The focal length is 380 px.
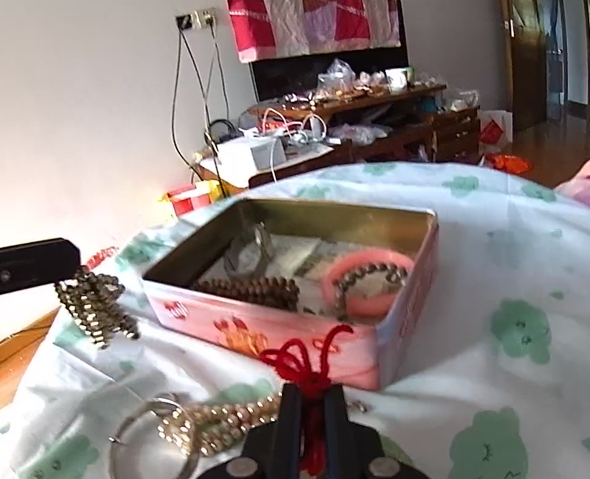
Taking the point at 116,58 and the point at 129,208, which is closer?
the point at 116,58

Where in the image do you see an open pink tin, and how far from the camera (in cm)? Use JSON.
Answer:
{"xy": [382, 345], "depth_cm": 18.6}

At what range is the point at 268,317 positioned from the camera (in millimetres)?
213

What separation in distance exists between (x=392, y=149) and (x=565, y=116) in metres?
3.42

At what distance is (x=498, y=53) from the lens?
7.861 feet

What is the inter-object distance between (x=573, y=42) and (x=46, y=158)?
5264 mm

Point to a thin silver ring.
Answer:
(147, 454)

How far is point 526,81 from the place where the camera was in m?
2.66

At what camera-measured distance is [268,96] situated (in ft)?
4.99

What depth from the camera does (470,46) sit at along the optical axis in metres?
2.19

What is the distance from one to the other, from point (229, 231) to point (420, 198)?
0.21 m

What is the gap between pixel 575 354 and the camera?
0.18 m

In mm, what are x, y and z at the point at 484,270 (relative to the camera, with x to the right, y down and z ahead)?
(154, 21, 277)

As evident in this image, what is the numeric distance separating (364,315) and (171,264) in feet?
0.54

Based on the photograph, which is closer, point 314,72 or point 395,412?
point 395,412

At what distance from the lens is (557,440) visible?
137 mm

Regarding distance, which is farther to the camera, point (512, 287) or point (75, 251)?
point (512, 287)

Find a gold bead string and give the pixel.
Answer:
(221, 424)

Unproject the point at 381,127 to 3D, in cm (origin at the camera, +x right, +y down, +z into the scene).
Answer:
(37.0, -50.1, 156.9)

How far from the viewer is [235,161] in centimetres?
126.3
